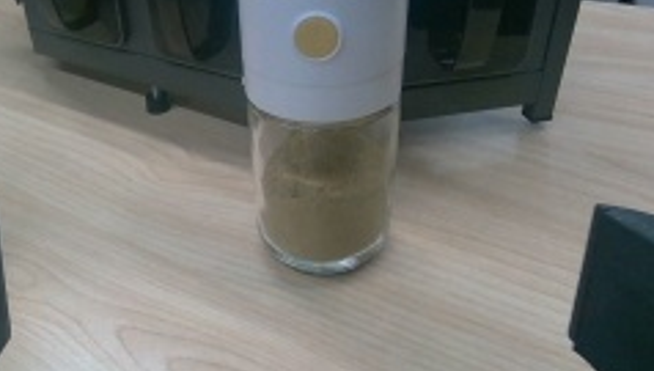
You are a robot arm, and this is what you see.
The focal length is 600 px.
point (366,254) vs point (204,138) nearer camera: Point (366,254)
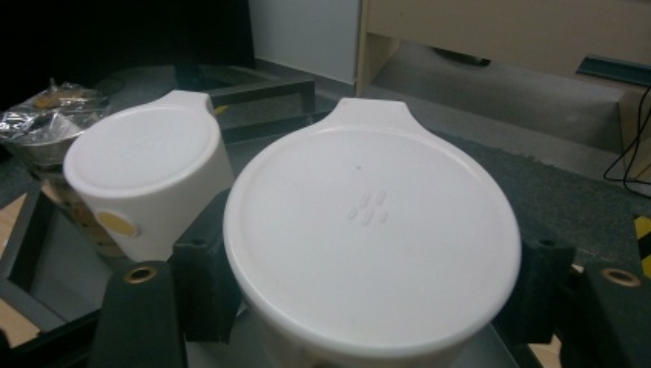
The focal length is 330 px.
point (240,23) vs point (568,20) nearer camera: Point (568,20)
